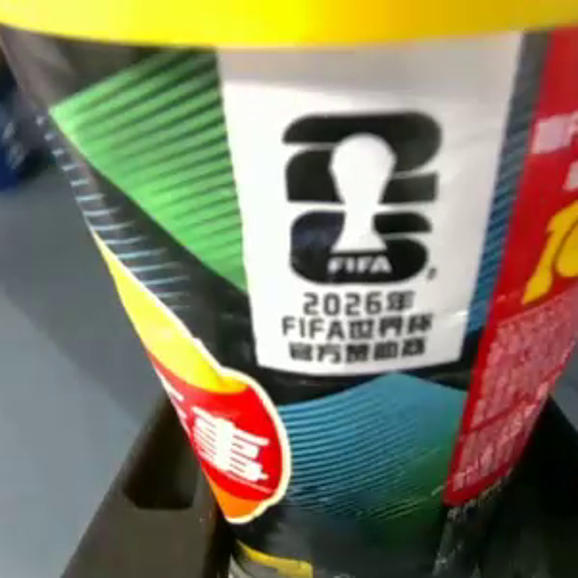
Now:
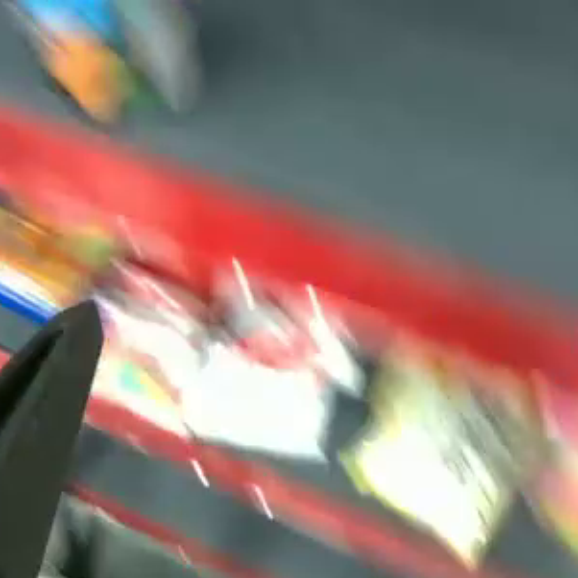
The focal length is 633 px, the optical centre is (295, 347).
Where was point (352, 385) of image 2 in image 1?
out of view
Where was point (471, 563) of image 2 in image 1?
out of view
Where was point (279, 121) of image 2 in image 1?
out of view
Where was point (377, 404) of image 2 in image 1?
out of view
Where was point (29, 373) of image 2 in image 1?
on the gripper
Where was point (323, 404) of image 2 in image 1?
out of view
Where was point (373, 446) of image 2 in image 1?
out of view
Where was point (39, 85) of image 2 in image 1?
out of view
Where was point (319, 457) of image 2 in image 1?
out of view
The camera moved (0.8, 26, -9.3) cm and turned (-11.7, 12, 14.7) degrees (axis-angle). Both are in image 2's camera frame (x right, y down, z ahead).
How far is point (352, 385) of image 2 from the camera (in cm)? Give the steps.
In image 1: out of view, so can't triangulate
Estimated depth ≈ 67.7 cm
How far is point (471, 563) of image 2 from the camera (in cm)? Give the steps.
In image 1: out of view, so can't triangulate
Estimated depth ≈ 61.1 cm
